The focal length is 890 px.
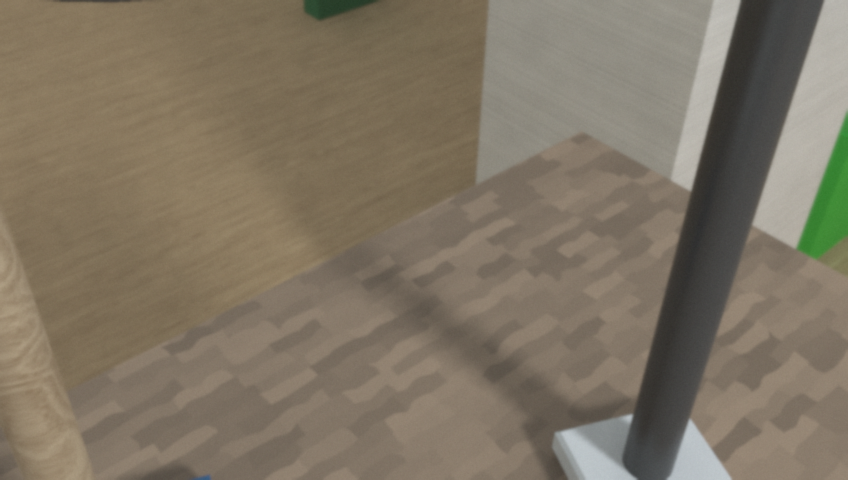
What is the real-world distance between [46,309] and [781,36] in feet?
5.935

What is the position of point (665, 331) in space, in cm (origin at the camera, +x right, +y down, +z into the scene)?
(9.4, 3.6, 34.7)

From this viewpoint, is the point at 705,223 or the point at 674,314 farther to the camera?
the point at 674,314

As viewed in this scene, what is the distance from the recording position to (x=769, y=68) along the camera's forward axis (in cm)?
26.9

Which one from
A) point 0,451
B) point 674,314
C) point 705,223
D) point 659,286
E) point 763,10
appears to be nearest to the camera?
point 763,10

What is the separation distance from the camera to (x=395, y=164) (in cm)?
226.7

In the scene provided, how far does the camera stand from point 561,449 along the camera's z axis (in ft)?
1.368

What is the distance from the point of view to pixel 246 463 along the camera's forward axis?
0.420 meters

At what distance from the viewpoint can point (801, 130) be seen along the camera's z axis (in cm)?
114.5

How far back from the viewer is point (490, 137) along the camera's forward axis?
1.169 m

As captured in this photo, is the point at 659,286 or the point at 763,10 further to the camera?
the point at 659,286

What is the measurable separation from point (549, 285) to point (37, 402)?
0.321 metres

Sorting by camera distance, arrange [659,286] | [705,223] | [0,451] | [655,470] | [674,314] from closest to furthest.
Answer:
1. [705,223]
2. [674,314]
3. [655,470]
4. [0,451]
5. [659,286]

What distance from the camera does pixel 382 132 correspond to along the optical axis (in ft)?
7.822

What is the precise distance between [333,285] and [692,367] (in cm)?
23.2

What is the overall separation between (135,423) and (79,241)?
1.690 metres

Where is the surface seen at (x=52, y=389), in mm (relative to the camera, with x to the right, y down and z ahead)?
(-112, 45, 267)

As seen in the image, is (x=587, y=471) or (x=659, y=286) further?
(x=659, y=286)

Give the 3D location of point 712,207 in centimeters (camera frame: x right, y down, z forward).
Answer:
(9.9, -1.1, 30.4)

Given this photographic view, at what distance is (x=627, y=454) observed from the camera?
15.72 inches

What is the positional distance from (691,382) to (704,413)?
10.4 centimetres

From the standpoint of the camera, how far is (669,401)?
36.4 cm

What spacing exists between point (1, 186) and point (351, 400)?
198.2 centimetres
